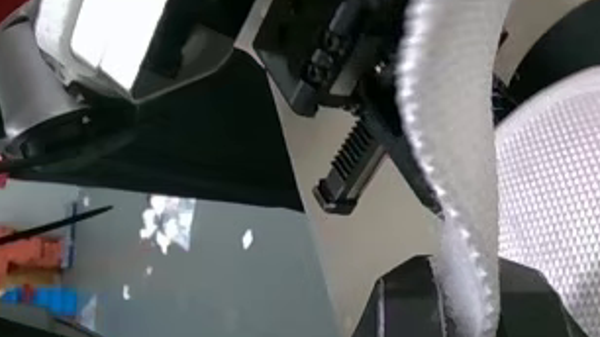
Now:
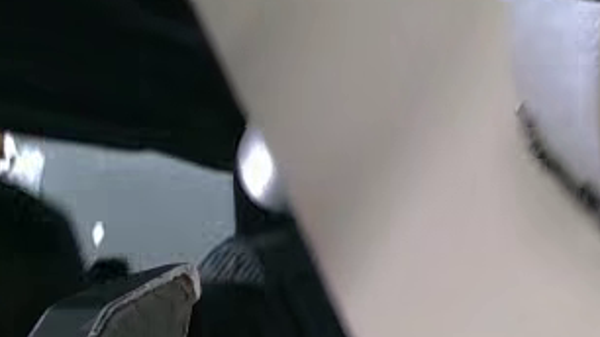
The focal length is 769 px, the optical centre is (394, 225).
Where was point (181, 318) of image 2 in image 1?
on the gripper
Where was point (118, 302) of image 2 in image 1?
on the gripper
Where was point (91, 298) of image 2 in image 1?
on the gripper
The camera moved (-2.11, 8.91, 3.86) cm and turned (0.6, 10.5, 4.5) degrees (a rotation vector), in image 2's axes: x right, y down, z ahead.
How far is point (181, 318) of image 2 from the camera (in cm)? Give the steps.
Same point in image 1: it moves with the camera, so can't triangulate
Estimated depth ≈ 10.4 cm
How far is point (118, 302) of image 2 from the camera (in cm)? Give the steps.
Same point in image 1: it moves with the camera, so can't triangulate
Estimated depth ≈ 8.0 cm
